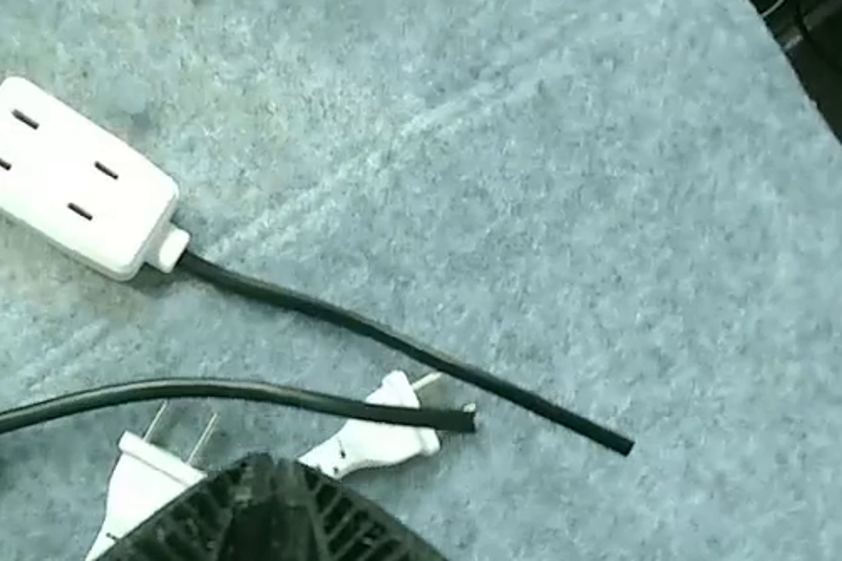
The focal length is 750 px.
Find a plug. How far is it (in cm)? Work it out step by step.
Pixel: (41, 161)
Edge pixels: (46, 237), (112, 134)
Span in the image = √((112 − 46)² + (237 − 134)²) = 122 px
True span ≈ 3.2 cm
Depth = focal length × true span ÷ span in the image = 750 × 3.2 ÷ 122 = 19.7 cm
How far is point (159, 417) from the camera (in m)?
0.208
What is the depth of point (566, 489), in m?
0.223
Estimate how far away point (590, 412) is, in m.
0.228
